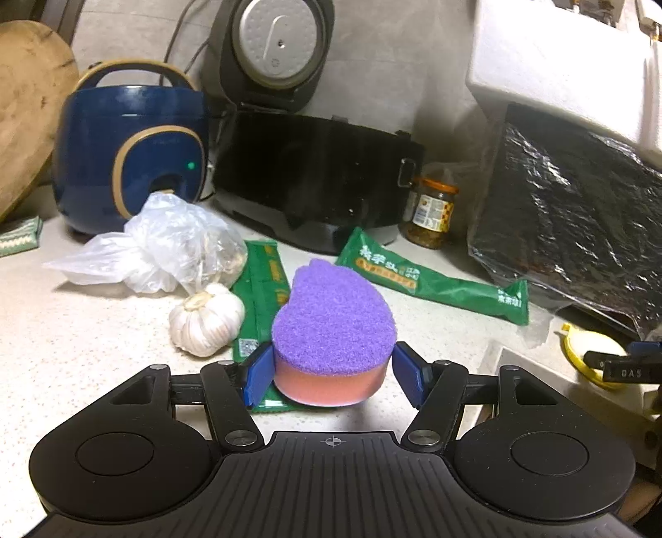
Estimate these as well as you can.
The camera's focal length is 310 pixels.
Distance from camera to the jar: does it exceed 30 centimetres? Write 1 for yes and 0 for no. 1
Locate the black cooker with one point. (315, 178)
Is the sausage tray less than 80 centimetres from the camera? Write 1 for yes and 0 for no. I can't tell, because I don't see any sausage tray.
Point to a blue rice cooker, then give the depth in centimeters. (128, 153), 23.3 centimetres
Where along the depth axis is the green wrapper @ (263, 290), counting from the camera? I'd estimate 25.6 centimetres.
